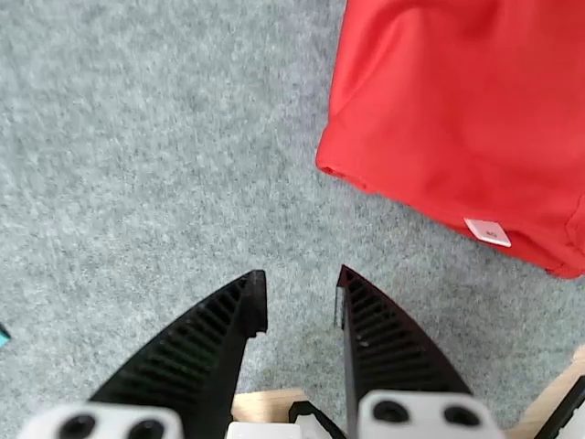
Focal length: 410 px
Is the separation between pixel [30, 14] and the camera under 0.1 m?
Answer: no
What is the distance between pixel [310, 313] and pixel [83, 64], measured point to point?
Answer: approx. 0.17 m
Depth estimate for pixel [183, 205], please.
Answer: approx. 0.22 m
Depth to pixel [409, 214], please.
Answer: approx. 0.22 m
